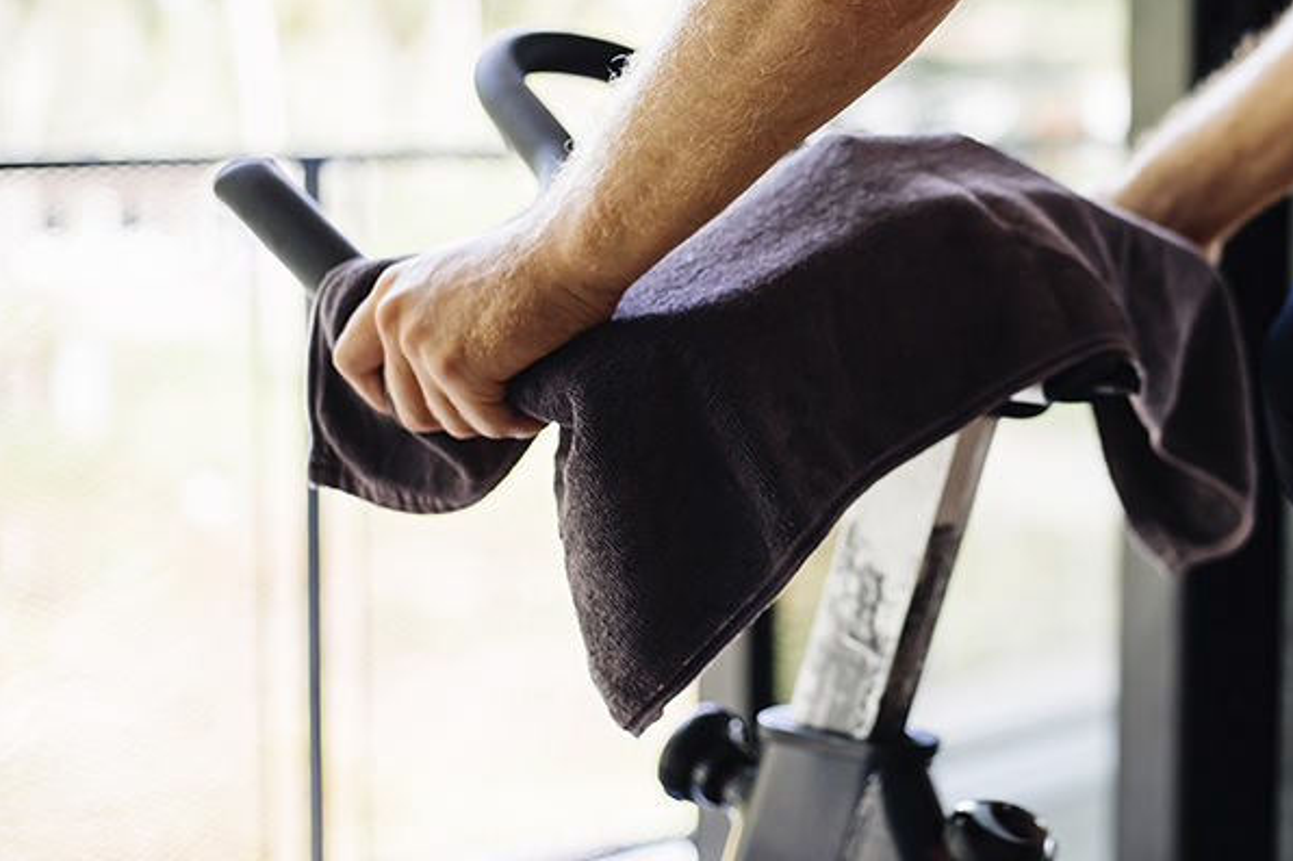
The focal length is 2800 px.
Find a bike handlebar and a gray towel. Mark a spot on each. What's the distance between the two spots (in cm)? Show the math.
Bike handlebar: at (493, 92), depth ≈ 160.6 cm
Gray towel: at (829, 384), depth ≈ 145.1 cm
Offset in the image plane ≈ 26.1 cm
Depth offset = 160.6 - 145.1 = 15.5 cm
Distance = √(offset in the image plane² + depth offset²) = √(26.1² + 15.5²) = 30.4 cm
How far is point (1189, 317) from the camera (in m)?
1.627
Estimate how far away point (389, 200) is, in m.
2.179
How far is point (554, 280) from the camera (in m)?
1.437
